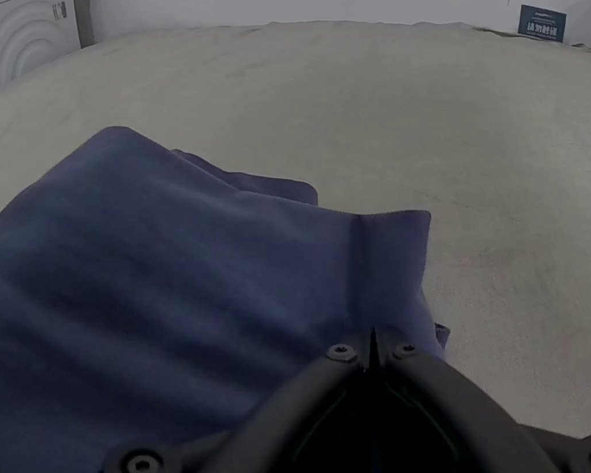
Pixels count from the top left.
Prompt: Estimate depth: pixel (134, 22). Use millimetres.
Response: Approximately 1155 millimetres.

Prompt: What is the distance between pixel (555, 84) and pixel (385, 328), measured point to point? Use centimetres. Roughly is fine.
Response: About 45 centimetres, straight-line.

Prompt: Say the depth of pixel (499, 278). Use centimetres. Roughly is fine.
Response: Roughly 14 centimetres.

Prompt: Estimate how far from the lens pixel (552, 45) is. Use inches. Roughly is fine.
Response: I'd say 23 inches.

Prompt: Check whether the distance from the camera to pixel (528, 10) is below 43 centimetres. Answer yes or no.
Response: no

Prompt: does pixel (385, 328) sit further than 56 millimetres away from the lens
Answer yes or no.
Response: yes

